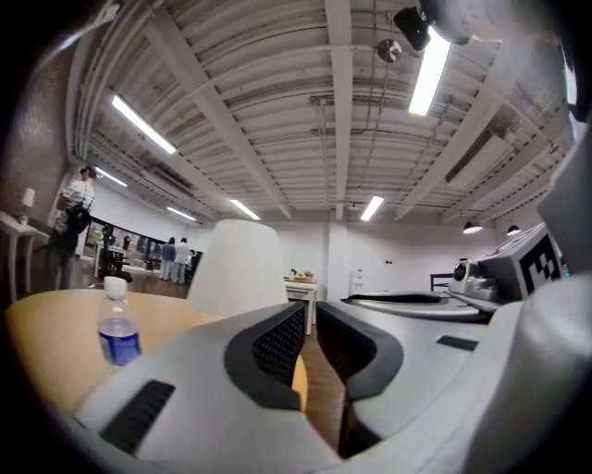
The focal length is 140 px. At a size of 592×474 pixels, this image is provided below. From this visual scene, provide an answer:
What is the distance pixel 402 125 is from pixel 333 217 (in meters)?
2.879

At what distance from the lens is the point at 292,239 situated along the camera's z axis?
4.207 m

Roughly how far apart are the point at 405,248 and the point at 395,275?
839 millimetres

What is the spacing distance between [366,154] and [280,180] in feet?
6.042

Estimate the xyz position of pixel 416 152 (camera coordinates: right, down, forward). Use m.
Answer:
(1.809, -1.324, 1.718)

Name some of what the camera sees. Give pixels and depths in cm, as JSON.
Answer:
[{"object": "lamp", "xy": [236, 268], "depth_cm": 20.0}]

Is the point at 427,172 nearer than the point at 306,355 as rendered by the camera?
No

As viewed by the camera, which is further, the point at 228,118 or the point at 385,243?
the point at 385,243

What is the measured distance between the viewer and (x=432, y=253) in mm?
3282

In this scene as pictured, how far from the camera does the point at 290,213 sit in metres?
4.251

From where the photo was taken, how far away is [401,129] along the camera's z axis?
1.427 m

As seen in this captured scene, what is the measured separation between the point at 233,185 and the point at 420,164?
13.482ft

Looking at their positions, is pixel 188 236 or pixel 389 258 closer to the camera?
pixel 389 258

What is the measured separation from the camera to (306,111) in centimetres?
144.2

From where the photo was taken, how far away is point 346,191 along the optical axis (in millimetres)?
3150

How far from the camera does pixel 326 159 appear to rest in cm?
223.1

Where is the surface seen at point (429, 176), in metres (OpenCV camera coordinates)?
(2.327, -1.071, 1.990)

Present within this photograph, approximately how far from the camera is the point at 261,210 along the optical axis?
15.100 ft
